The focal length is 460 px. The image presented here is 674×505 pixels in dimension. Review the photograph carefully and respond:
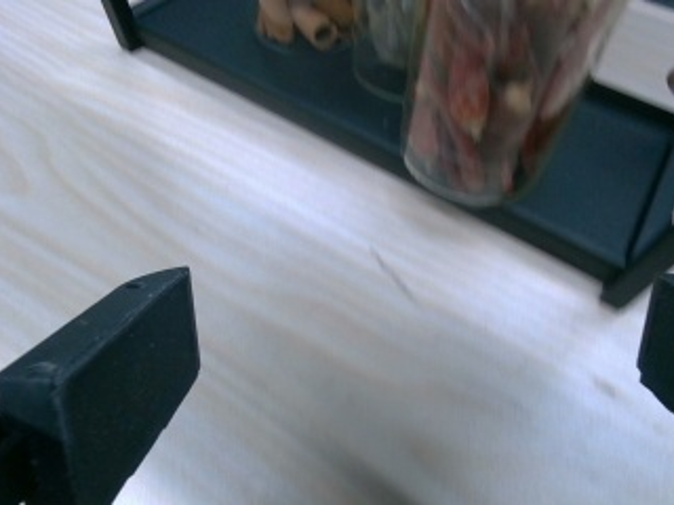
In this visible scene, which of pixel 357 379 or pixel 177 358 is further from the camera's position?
pixel 357 379

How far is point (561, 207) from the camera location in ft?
0.626

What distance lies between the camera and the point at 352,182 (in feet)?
0.721

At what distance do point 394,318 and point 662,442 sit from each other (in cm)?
10.5

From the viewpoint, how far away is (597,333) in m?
0.175

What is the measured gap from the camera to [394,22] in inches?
7.74

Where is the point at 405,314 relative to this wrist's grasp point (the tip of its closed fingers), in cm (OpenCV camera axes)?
(1.0, 1.8, 7.1)

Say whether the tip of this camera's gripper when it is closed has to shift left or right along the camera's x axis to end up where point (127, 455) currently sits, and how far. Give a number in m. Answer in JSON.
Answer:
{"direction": "left", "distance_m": 0.048}

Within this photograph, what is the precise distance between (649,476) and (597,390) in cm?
3.1

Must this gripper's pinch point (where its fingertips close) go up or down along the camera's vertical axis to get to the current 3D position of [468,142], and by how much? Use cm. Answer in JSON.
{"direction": "up", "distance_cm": 4.7}

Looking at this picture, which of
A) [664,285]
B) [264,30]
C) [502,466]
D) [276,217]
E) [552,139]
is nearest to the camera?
[664,285]

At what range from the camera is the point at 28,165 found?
228 millimetres

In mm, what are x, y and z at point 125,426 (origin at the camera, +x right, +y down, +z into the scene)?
(-30, 25, 67)

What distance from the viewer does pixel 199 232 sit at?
0.674ft

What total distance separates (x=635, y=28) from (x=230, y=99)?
0.895ft

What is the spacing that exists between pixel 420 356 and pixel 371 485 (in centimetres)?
4.8

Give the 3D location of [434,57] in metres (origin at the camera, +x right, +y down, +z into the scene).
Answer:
(0.033, -0.066, 0.152)

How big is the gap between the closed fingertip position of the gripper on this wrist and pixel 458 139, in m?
0.077

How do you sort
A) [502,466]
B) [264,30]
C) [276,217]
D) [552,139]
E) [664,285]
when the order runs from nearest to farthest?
[664,285] → [502,466] → [552,139] → [276,217] → [264,30]

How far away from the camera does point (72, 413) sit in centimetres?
5.8

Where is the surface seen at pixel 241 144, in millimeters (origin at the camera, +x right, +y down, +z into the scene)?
(-47, -55, 234)

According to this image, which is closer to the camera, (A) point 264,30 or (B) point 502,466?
(B) point 502,466

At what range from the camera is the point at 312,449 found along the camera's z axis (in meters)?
0.156

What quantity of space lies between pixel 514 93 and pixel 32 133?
0.230 m

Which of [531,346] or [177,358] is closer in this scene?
[177,358]

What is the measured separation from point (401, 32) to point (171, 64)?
0.468 feet

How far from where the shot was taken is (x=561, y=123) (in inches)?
6.58
